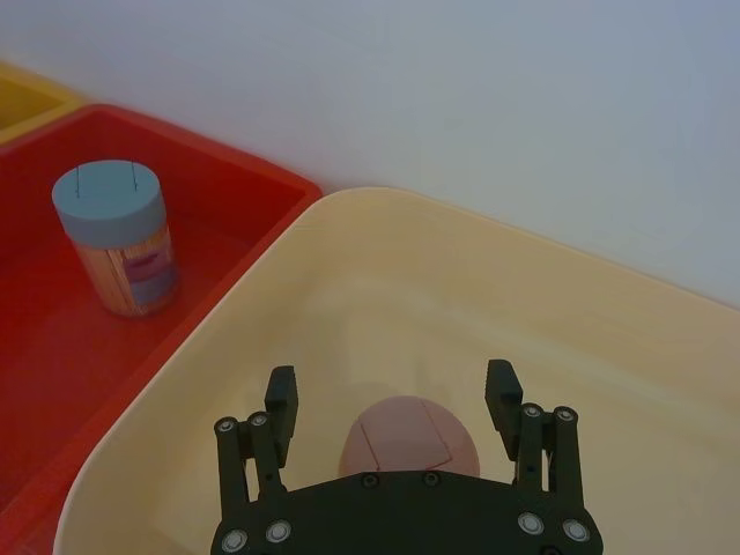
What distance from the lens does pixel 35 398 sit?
22.9 cm

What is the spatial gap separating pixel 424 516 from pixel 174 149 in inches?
10.55

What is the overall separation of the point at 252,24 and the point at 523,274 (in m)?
0.206

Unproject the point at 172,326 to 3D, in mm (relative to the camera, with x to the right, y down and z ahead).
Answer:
(-117, 29, 267)

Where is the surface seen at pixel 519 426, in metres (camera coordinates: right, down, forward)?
(0.048, 0.048, 0.146)

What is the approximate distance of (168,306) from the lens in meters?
0.273

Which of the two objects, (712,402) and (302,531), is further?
(712,402)

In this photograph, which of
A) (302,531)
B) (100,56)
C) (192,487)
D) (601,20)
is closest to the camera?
(302,531)

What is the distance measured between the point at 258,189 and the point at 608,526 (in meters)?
0.265

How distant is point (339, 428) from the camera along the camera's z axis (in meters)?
0.243

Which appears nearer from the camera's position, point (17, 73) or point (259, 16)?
point (259, 16)

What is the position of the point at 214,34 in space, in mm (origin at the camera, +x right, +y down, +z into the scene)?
(-90, -138, 256)

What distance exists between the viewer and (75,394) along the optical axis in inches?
9.17

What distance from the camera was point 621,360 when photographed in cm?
27.4

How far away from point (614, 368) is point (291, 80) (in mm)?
258

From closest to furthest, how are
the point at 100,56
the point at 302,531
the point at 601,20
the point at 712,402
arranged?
1. the point at 302,531
2. the point at 601,20
3. the point at 712,402
4. the point at 100,56

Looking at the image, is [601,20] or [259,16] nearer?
[601,20]

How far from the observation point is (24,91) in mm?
305

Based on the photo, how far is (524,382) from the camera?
27.5 cm

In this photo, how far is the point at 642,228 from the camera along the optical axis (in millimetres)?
231

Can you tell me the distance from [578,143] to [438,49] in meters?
0.081

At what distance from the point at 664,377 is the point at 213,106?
32.2 cm

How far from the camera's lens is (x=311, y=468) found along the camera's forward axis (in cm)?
22.7
